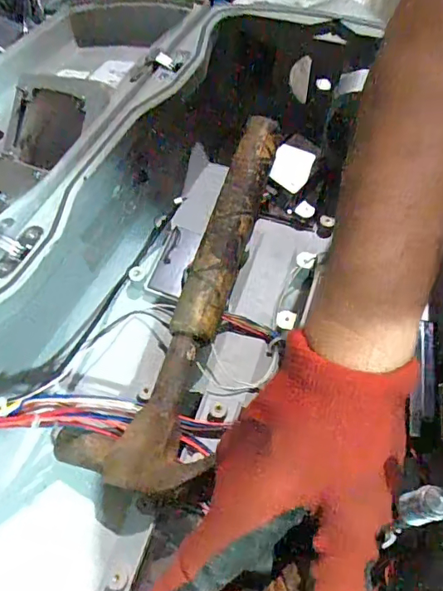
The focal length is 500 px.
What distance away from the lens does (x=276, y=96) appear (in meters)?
0.444

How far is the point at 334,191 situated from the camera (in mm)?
439

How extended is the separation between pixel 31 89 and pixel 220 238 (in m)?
0.193

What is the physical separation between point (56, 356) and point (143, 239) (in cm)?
11.7

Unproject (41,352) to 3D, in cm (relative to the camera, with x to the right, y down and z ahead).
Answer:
(-13.1, 4.2, 36.5)

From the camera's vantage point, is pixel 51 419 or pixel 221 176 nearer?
pixel 51 419

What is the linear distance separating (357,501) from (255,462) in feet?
0.155

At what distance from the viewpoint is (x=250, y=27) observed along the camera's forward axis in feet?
1.307

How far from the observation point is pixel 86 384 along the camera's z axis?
0.381m

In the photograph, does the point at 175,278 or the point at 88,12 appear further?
the point at 88,12

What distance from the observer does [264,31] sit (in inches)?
15.71

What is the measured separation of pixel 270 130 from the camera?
0.413 meters

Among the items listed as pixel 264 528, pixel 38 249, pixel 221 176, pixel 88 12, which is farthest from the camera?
pixel 88 12

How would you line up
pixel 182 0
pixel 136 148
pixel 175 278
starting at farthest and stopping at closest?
pixel 182 0
pixel 175 278
pixel 136 148

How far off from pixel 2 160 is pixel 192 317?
202 mm

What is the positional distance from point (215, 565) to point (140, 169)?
0.275 m

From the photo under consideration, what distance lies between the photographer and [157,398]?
1.105 feet

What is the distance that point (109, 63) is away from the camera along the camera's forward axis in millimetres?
473

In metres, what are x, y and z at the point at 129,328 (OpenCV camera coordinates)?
(-0.074, 0.027, 0.403)

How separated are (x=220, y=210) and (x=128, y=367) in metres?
0.142

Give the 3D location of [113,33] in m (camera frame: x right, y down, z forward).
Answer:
(-0.211, -0.512, 0.974)

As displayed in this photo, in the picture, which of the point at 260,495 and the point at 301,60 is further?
the point at 301,60

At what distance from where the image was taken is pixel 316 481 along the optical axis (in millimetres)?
221
